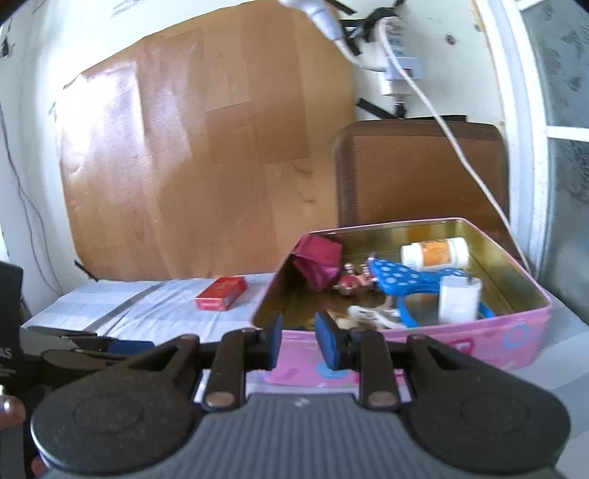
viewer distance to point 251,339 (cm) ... 9.5
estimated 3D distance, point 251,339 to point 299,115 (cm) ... 43.8
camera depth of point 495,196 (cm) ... 45.3
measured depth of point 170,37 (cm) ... 38.9
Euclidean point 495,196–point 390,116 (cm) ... 27.3
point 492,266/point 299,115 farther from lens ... point 299,115
